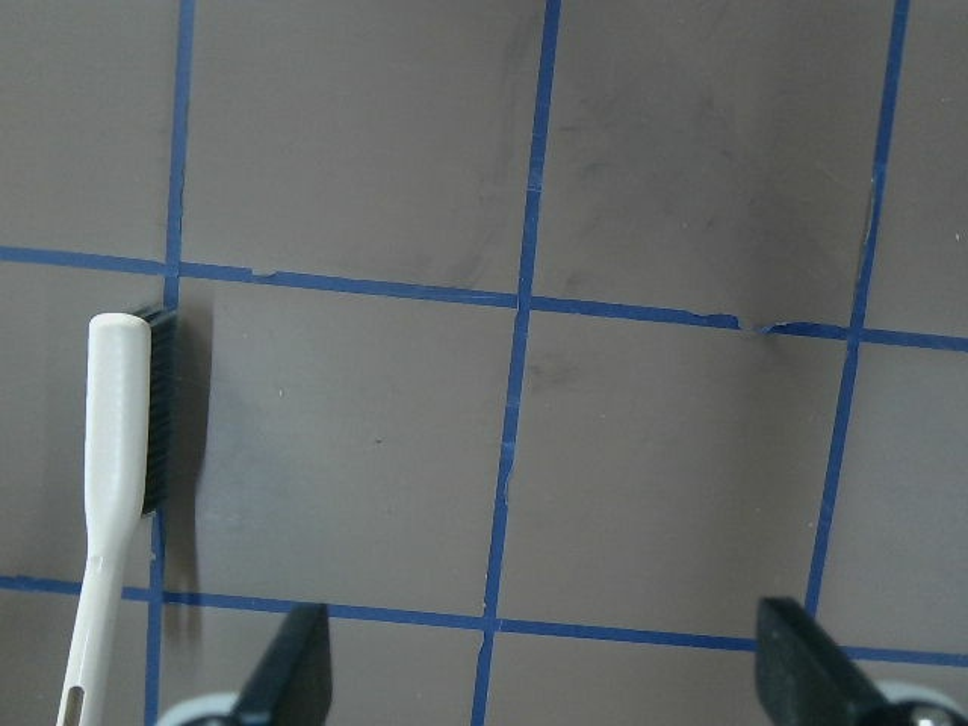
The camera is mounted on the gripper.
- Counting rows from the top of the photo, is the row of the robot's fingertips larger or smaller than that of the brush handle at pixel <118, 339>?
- The row number is larger for the robot's fingertips.
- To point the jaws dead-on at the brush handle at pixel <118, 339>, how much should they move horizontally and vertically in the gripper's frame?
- 24.1 centimetres to the left and 4.7 centimetres up in the gripper's frame.
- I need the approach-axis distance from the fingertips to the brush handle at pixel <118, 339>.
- About 27.9 centimetres.
